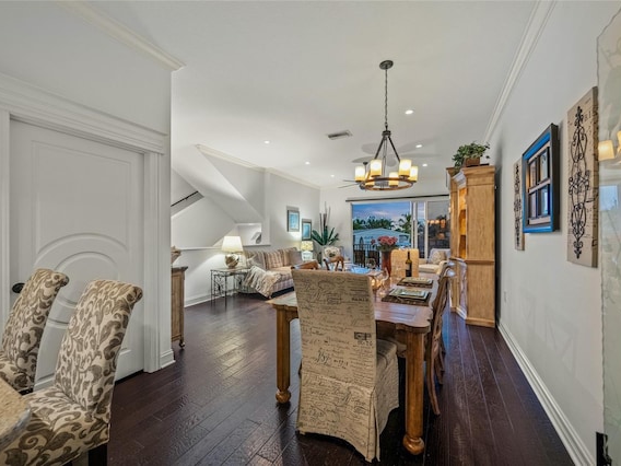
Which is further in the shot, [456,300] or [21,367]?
[456,300]

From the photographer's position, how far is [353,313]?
1567mm

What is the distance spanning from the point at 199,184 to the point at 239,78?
3630mm

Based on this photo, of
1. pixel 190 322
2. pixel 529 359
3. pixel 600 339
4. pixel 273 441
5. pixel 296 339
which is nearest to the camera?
pixel 600 339

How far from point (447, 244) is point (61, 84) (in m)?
7.95

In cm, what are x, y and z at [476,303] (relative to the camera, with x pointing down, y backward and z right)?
(92, -381, 216)

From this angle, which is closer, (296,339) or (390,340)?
(390,340)

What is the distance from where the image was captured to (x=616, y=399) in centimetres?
111

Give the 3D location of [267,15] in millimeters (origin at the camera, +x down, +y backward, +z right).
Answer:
(-1579, -2136, -313)

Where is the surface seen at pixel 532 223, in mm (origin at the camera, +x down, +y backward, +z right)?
(-72, -2303, 1750)

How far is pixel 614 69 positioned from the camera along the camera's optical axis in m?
1.12

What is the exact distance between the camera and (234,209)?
6724 mm

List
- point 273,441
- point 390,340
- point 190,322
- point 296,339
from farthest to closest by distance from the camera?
point 190,322
point 296,339
point 390,340
point 273,441

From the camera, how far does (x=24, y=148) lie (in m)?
1.92

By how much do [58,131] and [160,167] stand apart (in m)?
0.74

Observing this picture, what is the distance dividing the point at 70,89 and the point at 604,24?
10.2ft

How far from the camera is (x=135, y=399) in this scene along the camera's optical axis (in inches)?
85.2

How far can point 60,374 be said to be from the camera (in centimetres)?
135

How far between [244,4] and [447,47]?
166 centimetres

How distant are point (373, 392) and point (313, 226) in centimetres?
746

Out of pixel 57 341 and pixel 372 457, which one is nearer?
pixel 372 457

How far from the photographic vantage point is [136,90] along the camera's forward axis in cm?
248

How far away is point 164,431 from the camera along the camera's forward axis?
5.98 feet
